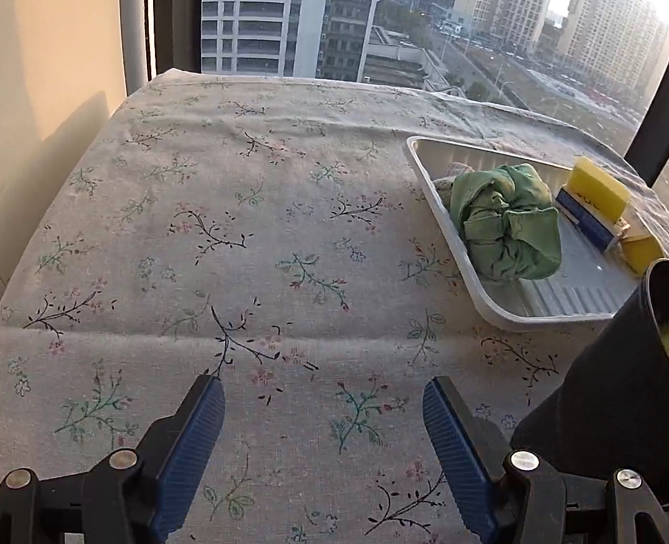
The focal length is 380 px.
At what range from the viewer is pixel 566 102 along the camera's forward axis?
762 mm

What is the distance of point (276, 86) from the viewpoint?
0.429 meters

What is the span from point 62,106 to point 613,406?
21.28 inches

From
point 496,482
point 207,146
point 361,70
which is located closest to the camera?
point 496,482

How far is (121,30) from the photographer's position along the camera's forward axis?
1.452ft

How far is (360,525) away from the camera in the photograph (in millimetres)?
136

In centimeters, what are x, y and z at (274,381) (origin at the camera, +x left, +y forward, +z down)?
(2.8, 17.6, 5.2)

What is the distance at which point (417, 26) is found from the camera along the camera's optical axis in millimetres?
657

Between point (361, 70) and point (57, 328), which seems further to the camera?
point (361, 70)

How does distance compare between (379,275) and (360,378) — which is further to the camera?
(379,275)

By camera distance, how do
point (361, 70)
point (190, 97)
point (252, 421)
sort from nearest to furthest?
point (252, 421) → point (190, 97) → point (361, 70)

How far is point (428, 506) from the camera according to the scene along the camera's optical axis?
0.474 ft

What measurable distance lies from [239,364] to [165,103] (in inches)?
12.93

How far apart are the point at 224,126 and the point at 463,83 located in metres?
0.638

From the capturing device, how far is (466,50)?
696 millimetres

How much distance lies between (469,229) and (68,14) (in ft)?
1.601

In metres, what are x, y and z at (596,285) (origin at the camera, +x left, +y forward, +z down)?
(-0.221, 0.270, 0.009)

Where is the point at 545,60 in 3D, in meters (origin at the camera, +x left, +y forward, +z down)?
(-0.489, 0.692, -0.489)

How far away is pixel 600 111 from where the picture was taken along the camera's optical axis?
76.0 cm

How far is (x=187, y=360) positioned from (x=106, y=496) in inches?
4.75

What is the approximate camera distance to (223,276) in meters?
0.215

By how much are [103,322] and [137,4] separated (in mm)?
577

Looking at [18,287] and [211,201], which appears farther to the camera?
[211,201]
